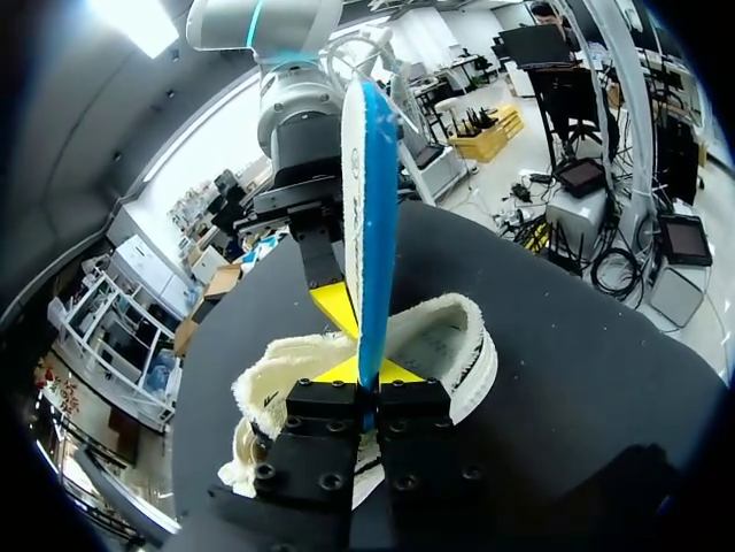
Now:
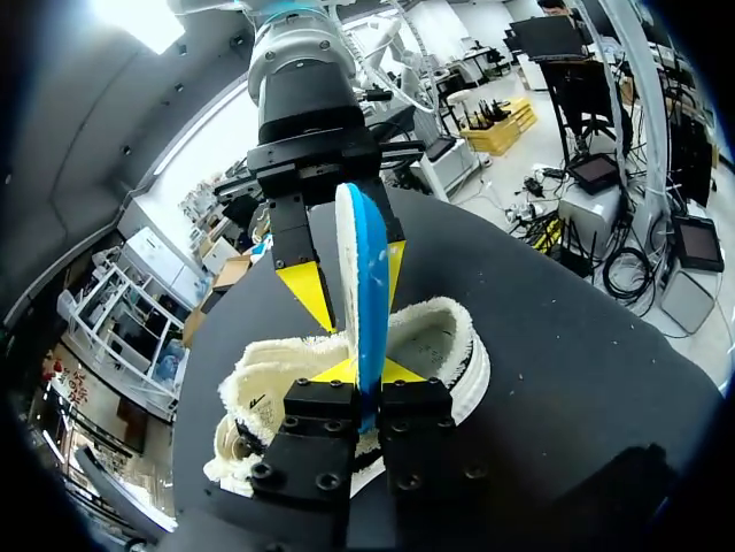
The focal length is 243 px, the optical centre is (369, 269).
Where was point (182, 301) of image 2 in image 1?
[171, 311]
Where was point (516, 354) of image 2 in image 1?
[514, 341]
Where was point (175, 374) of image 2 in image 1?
[166, 384]
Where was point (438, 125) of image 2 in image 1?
[426, 134]
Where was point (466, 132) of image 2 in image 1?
[454, 140]
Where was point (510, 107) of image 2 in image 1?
[497, 114]
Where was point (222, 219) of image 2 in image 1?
[210, 227]
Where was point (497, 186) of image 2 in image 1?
[485, 193]
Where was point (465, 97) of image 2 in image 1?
[453, 104]
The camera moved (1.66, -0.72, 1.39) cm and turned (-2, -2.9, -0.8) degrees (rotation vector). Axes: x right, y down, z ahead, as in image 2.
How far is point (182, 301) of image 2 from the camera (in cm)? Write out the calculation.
Match in image 1: (171, 311)
Lens distortion: too large to triangulate
Depth ≈ 299.9 cm
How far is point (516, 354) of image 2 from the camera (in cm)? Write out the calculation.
Match in image 1: (514, 341)
Lens distortion: too large to triangulate
Depth ≈ 13.6 cm
